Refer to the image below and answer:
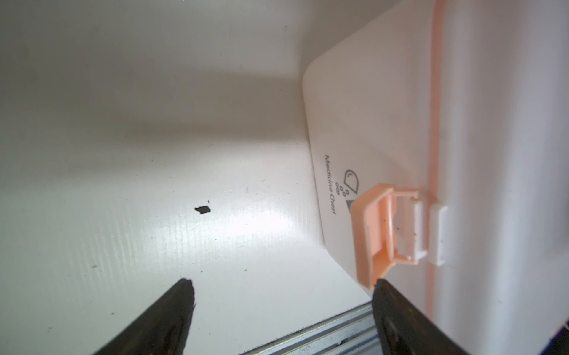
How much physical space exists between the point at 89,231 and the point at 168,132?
3.69 inches

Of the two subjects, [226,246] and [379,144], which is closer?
[379,144]

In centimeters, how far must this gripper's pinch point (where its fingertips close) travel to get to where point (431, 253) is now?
7.6

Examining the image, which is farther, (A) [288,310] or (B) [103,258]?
(A) [288,310]

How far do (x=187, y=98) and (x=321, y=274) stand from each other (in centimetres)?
23.3

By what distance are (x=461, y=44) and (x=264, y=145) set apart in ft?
0.477

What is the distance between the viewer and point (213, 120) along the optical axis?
0.170 meters

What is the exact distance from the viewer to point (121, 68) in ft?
0.463

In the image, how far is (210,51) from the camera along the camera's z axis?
0.522 feet

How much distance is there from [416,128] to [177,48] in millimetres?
170

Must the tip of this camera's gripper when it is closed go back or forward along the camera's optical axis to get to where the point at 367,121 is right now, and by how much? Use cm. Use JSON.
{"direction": "forward", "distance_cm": 2.8}

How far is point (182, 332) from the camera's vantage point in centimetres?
8.5

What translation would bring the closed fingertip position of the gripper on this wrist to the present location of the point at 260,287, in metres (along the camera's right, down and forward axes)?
(-0.026, 0.065, 0.124)

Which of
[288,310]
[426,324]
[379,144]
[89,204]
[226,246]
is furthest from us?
[288,310]

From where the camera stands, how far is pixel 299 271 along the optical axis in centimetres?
23.5

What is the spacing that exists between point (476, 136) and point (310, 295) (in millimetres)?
236

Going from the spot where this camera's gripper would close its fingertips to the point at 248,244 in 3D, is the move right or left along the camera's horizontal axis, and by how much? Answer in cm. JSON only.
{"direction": "left", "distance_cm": 3.7}

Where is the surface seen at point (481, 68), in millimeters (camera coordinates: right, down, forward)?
(71, -36, 71)

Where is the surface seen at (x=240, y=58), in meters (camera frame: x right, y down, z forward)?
(-0.037, -0.095, 0.168)

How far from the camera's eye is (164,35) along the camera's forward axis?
0.147 meters

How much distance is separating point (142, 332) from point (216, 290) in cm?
15.3

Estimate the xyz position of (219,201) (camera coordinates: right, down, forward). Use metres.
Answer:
(-0.060, 0.022, 0.185)

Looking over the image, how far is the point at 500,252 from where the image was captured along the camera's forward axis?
82 millimetres

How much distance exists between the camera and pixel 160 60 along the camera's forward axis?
14.9 centimetres

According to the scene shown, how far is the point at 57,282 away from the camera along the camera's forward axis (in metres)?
0.151

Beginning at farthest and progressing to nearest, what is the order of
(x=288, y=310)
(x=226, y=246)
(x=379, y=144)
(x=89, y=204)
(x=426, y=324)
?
(x=288, y=310) > (x=226, y=246) > (x=89, y=204) > (x=379, y=144) > (x=426, y=324)

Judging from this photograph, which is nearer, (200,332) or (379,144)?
(379,144)
